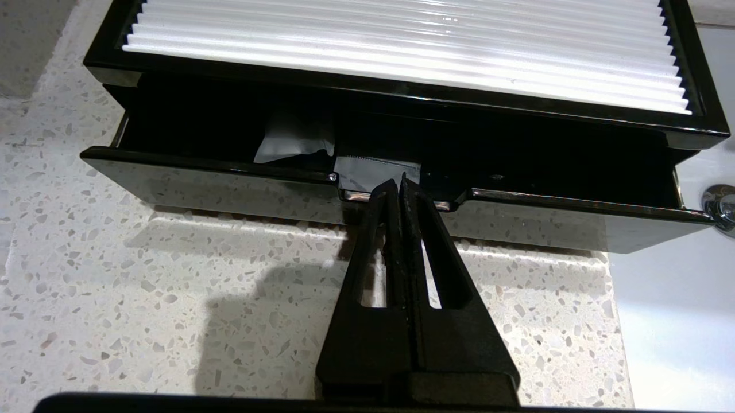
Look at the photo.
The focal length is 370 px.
Distance, the spot at pixel 217,264 to the spot at pixel 60,274?
a) 0.044 m
b) 0.066 m
b)
how far is it the spot at pixel 291,83 to the spot at pixel 178,300
a) 0.061 m
b) 0.178 m
c) 0.104 m
d) 0.304 m
c)
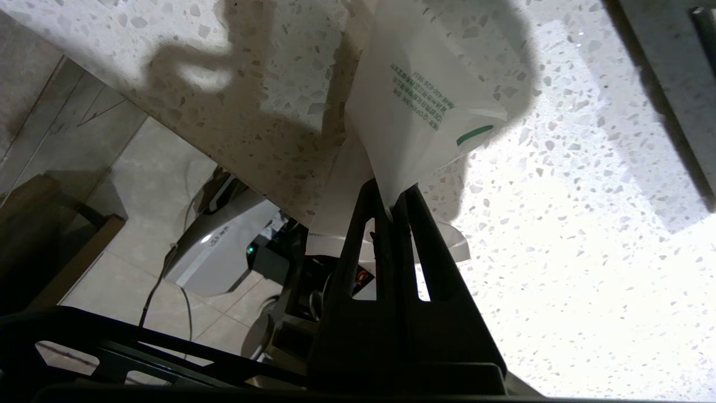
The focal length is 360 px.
Distance, the spot at pixel 695,45 to the spot at pixel 160,92?
a) 0.050 m
b) 0.095 m
c) 0.345 m
d) 0.181 m
d)
how far is it the spot at pixel 232,343 to the spot at pixel 606,333
a) 3.284 m
b) 1.055 m
c) 1.540 m
d) 2.249 m
c)
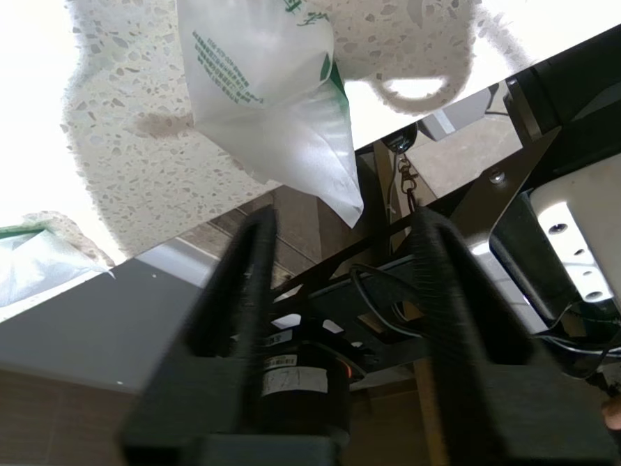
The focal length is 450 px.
Distance, the spot at pixel 3,85 to the spot at pixel 29,40?
a) 0.048 m
b) 0.025 m
b)
how far is it the spot at pixel 584,63 to the spot at pixel 50,433
a) 5.103 m
b) 9.629 m
c) 2.704 m
d) 1.433 m
d)
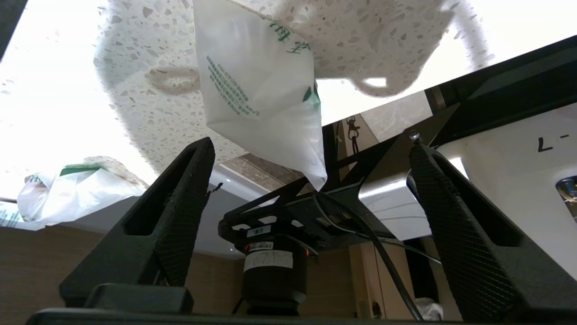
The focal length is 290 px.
Distance, the spot at pixel 209,40 to the spot at pixel 389,195?
a) 0.242 m
b) 0.137 m
c) 0.428 m
a)
how far is it the spot at pixel 101,151 to the spot at pixel 158,236
a) 0.236 m
b) 0.155 m
b)
